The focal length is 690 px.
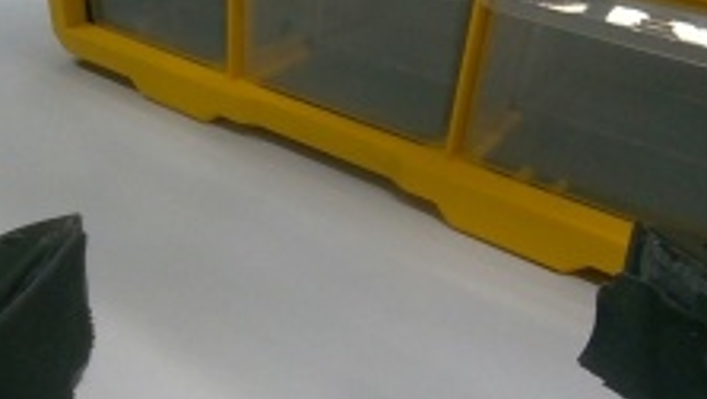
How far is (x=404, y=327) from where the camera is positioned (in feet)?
0.795

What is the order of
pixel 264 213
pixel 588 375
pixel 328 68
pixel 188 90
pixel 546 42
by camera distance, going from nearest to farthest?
pixel 588 375, pixel 546 42, pixel 264 213, pixel 328 68, pixel 188 90

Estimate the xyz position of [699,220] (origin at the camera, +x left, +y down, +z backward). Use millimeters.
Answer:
(-119, 7, -253)

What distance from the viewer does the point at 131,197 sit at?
11.56 inches

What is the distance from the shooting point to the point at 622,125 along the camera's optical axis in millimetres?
253

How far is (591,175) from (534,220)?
26 mm

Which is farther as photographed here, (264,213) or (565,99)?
(264,213)

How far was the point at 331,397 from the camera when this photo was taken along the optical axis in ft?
0.699

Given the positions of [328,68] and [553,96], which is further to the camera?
[328,68]

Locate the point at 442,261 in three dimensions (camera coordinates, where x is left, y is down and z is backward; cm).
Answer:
(-3.4, 2.5, -27.6)

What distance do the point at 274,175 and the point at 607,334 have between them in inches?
9.05

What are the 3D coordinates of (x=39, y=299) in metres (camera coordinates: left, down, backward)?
(0.036, 0.011, -0.075)

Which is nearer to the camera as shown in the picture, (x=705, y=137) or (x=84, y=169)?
(x=705, y=137)

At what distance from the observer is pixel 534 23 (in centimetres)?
25.3

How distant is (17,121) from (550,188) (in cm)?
26.1

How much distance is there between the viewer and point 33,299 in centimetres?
7.4

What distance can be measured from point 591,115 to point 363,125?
0.098m

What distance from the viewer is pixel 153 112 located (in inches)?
14.28

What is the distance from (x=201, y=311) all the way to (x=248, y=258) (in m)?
0.035

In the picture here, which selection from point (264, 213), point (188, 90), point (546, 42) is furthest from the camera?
point (188, 90)

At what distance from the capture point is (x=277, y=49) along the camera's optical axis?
1.066 feet

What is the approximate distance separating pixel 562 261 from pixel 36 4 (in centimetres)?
41.8

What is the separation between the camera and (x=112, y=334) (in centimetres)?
22.6
